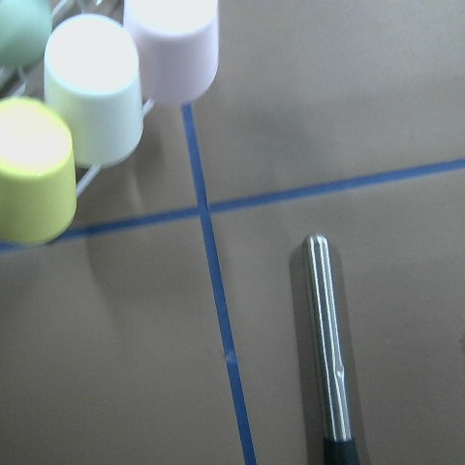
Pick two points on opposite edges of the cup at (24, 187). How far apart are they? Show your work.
Actual size ≈ 10.2 cm
Edges: (24, 97), (24, 244)
Size in pixels = 244 - 97 = 147 px
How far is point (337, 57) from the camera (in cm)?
43.1
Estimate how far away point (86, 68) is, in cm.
27.6
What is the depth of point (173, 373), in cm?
40.3
